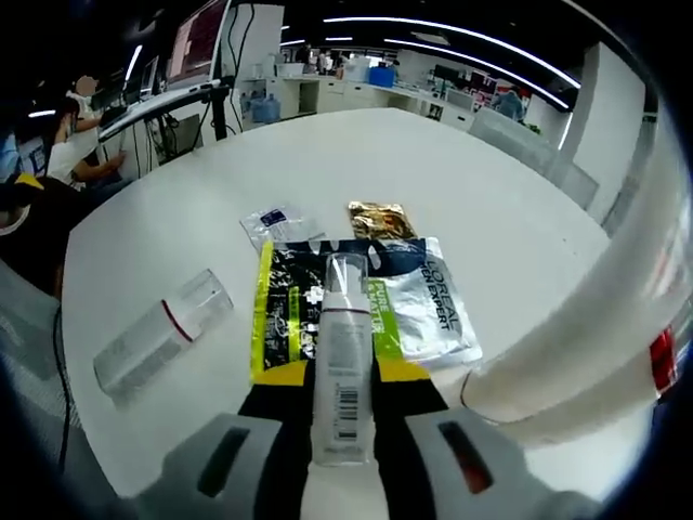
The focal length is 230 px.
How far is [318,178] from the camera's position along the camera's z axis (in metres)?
0.282

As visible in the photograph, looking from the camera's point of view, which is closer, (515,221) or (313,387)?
(313,387)

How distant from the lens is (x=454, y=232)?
0.234m

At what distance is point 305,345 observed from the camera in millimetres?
132

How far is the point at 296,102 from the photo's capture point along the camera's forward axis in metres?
2.964

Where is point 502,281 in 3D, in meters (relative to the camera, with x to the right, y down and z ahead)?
(0.163, 0.022, 0.191)

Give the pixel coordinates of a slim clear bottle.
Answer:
(344, 358)

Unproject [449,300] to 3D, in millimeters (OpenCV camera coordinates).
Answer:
(85, 33, 167)

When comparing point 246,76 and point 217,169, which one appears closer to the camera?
point 217,169

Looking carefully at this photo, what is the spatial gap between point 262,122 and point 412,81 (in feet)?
11.602

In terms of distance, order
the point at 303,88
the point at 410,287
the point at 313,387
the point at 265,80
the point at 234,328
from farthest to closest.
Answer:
the point at 303,88 > the point at 265,80 > the point at 410,287 > the point at 234,328 > the point at 313,387

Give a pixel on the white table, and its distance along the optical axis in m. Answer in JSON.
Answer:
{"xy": [509, 206], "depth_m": 0.312}

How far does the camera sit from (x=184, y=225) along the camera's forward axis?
0.652ft

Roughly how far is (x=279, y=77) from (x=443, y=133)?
3.218 meters

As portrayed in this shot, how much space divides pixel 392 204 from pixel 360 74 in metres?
2.783

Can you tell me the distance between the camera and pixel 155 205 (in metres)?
0.222

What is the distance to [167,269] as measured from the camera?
0.159m

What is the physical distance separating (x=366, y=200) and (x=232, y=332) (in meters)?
0.194

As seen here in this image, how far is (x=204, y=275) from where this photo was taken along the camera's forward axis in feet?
0.438
